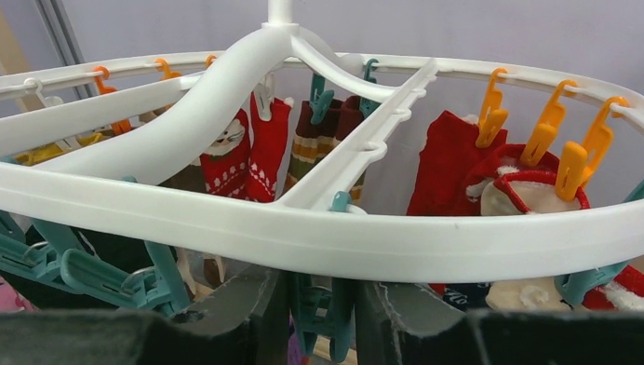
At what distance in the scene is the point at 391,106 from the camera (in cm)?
19.2

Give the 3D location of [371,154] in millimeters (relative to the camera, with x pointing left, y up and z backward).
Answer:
(-19, 10, -150)

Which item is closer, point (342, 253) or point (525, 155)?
point (342, 253)

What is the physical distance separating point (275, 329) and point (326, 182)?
0.053 m

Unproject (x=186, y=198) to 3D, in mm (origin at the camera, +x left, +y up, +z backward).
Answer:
(35, -4, -104)

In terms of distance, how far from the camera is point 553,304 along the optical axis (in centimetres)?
18.6

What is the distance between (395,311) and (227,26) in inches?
23.44

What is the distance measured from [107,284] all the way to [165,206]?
2.56 inches

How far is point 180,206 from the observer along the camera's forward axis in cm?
10.5

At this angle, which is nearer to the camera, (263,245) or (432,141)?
(263,245)

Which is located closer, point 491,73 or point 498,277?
point 498,277

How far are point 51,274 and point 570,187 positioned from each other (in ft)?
0.956

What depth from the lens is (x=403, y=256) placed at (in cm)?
9.4

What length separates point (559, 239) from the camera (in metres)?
0.097

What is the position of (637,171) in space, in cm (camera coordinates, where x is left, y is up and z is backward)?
(-35.0, 1.2, -43.8)

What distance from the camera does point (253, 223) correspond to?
0.100 m

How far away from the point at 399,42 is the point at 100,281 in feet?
1.453

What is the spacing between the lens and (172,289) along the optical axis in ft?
0.477

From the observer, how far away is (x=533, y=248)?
9.6 cm

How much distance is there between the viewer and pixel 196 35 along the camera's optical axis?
0.635 meters

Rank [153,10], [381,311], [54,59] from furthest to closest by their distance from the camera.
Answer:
[54,59]
[153,10]
[381,311]

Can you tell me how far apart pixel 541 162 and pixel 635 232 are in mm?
226

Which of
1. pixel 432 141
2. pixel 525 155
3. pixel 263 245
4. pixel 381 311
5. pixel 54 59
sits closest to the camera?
pixel 381 311
